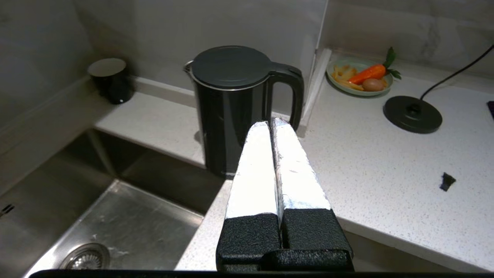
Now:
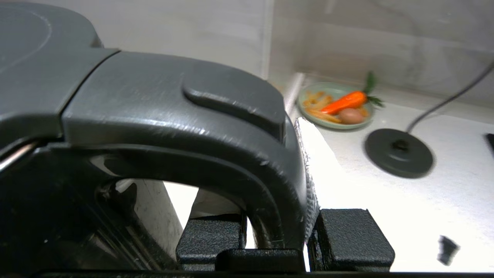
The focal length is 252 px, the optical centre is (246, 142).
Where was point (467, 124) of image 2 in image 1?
[473, 94]
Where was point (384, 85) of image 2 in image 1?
[402, 60]
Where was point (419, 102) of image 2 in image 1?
[431, 75]
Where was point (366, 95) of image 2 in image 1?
[386, 68]
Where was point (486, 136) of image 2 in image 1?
[487, 103]
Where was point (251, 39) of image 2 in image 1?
[312, 17]
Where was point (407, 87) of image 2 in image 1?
[422, 61]
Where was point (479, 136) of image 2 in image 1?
[482, 103]
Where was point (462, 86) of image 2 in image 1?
[470, 61]
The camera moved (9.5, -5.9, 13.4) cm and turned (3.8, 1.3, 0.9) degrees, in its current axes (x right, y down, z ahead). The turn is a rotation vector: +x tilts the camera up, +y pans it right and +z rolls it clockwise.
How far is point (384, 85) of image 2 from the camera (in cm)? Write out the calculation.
Same point in image 1: (402, 60)
Lens distortion: small
Without the rotation = (402, 60) rotated by (-3.8, -1.3, -0.9) degrees = (390, 77)
Parallax in y = 77 - 85 = -8 px, too small to triangulate
Depth by eye ≈ 69.3 cm
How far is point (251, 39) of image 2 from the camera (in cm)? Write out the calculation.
Same point in image 1: (312, 17)
Lens distortion: small
Without the rotation = (312, 17) rotated by (-3.8, -1.3, -0.9) degrees = (302, 37)
Parallax in x = 302 - 251 = 51 px
Pixels from centre = 302 - 246 = 56 px
Depth = (focal length · move right - pixels from centre · move ahead) / parallax = (252 · 9.5 - 56 · 13.4) / 51 = (2394 - 750.4) / 51 = 1643.6 / 51 = 32.2 cm
